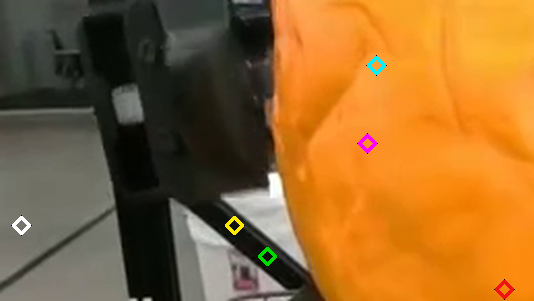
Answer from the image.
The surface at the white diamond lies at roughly 3936 mm from the camera.
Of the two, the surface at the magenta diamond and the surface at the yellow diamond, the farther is the surface at the yellow diamond.
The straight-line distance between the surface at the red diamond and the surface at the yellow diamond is 509 mm.
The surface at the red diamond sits 81 mm from the camera.
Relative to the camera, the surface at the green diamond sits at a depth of 588 mm.
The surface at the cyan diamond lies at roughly 90 mm from the camera.
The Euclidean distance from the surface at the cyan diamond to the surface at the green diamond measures 509 mm.
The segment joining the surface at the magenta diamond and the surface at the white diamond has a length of 4077 mm.
